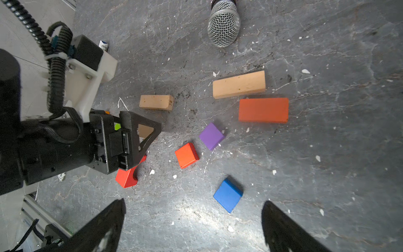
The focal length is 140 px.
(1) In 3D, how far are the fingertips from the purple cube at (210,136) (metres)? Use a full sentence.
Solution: The purple cube at (210,136) is located 0.131 metres from the end effector's fingertips.
